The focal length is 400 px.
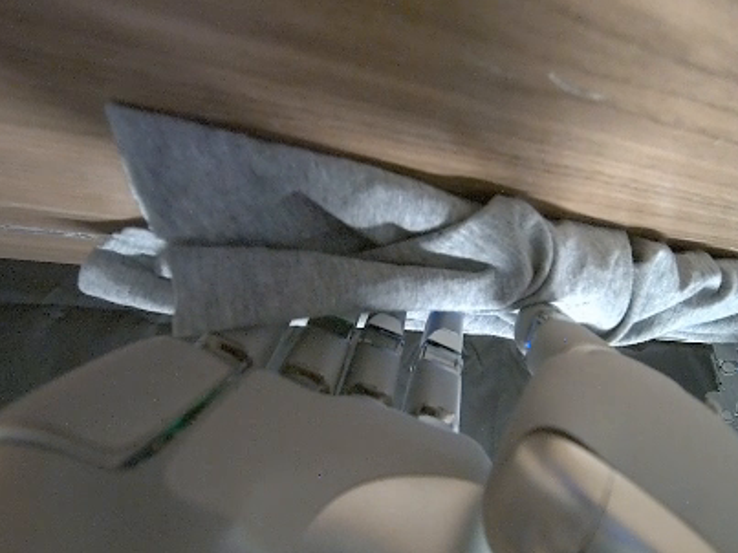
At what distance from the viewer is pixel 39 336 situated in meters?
0.500

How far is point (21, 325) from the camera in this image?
497 millimetres

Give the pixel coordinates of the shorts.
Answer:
[559, 270]

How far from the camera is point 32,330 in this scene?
49.9 centimetres

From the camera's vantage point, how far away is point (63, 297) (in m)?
0.508

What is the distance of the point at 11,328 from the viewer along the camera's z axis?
1.624ft

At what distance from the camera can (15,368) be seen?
49.2cm

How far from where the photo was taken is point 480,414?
0.625m
